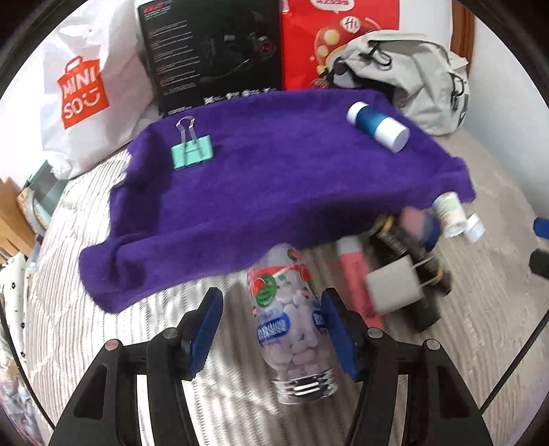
Can you tell how far the point at (317, 269) is from the camera?
A) 14 cm
B) 23 cm
A
Compute the norm of the vector from the point at (139, 310) to the point at (384, 113).
A) 36 cm
B) 62 cm
A
What is the depth value of the point at (259, 383)?
A) 18 cm
B) 10 cm
B
Of the two, the point at (228, 109) and the point at (139, 310), which one is farther back?
A) the point at (228, 109)
B) the point at (139, 310)
A
Which object, the point at (411, 103) or the point at (417, 162), has more distance to the camera?
A) the point at (411, 103)
B) the point at (417, 162)
A
Give me the range from the camera to the point at (384, 113).
A) 23 cm
B) 12 cm
A
How much distance lies between the point at (417, 162) and the point at (317, 269), point to point?
A) 4 cm
B) 11 cm
C) 19 cm
D) 6 cm
C
